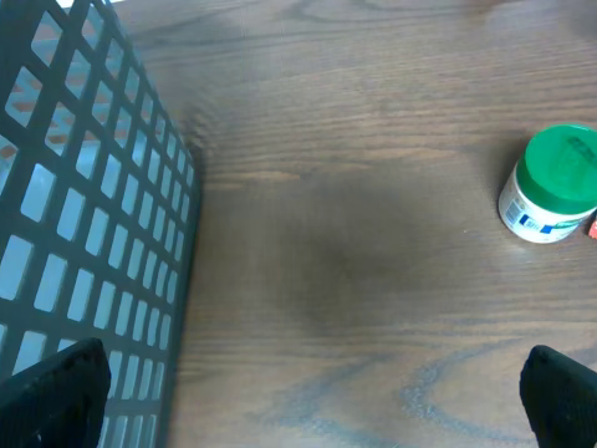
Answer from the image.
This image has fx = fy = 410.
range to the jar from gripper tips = 27 centimetres.
